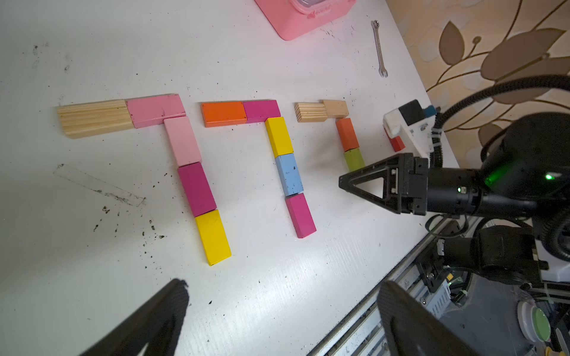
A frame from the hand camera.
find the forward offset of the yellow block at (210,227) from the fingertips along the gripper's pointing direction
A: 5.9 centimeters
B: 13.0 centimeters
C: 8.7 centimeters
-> B: 13.0 centimeters
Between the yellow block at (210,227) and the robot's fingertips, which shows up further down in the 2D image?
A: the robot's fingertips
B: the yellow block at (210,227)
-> A: the robot's fingertips
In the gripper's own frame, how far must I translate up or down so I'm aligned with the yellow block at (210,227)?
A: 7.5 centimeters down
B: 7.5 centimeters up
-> A: 7.5 centimeters down
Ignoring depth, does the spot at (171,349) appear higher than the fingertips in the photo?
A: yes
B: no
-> B: no
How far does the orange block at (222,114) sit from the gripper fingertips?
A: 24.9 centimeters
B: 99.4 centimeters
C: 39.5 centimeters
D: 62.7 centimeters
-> A: 24.9 centimeters
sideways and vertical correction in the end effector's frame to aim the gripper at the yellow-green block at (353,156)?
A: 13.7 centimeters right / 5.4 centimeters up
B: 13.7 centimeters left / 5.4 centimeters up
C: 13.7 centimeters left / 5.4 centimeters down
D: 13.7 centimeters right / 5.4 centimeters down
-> D: 13.7 centimeters right / 5.4 centimeters down
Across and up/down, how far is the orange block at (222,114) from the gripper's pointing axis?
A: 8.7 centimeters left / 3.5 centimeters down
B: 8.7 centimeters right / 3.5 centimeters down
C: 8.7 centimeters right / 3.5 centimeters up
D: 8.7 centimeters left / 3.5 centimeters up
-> D: 8.7 centimeters left / 3.5 centimeters up
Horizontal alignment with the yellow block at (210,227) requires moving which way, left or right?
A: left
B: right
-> A: left
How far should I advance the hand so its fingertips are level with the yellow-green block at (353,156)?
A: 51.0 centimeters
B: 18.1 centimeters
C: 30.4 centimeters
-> C: 30.4 centimeters
